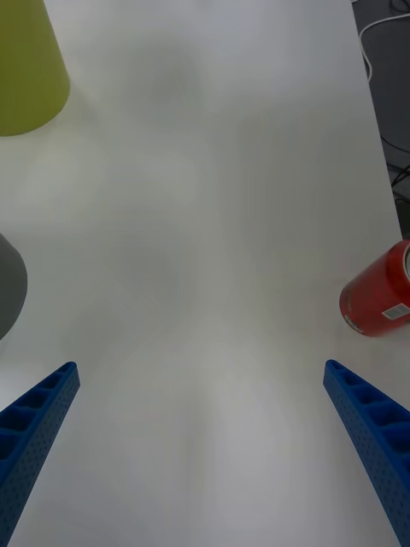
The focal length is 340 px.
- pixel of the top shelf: no top shelf in view
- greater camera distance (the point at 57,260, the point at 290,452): the point at 57,260
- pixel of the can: 380,295
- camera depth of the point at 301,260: 38.7cm
